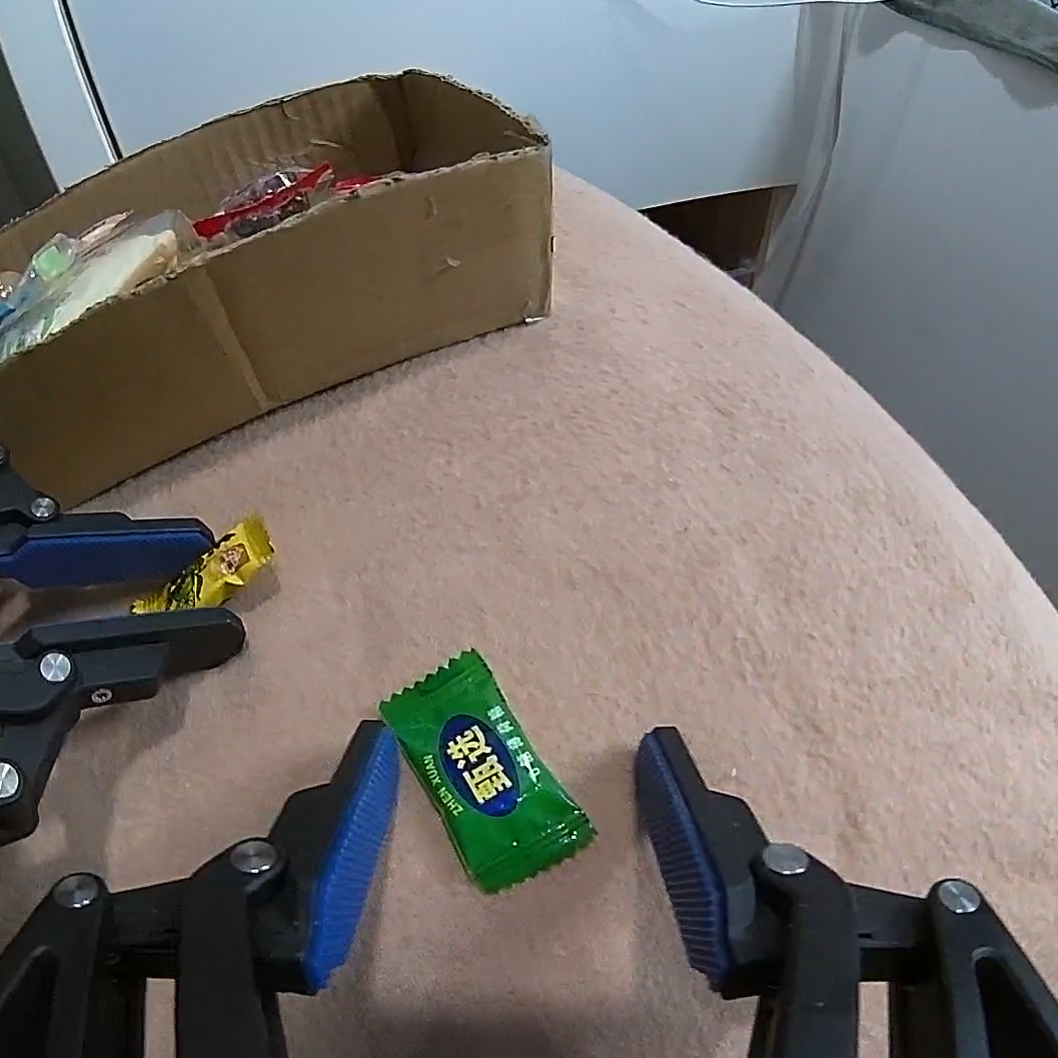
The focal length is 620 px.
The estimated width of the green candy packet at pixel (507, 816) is 0.9 inches.
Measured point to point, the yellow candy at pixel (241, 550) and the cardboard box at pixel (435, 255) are 3.8 inches apart.
